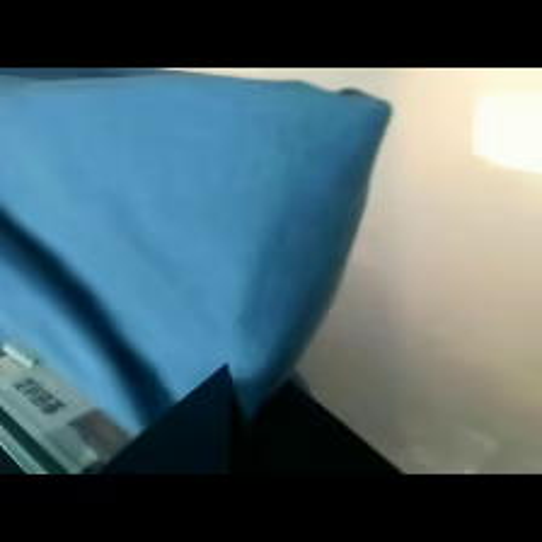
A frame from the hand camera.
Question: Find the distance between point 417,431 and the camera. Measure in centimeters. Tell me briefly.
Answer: Close to 17 centimetres.

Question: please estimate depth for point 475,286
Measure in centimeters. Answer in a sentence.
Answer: That's 13 centimetres.

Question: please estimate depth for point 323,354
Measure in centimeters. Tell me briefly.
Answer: Looks like 18 centimetres.

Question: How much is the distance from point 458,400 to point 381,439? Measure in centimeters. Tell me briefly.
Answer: 3 centimetres

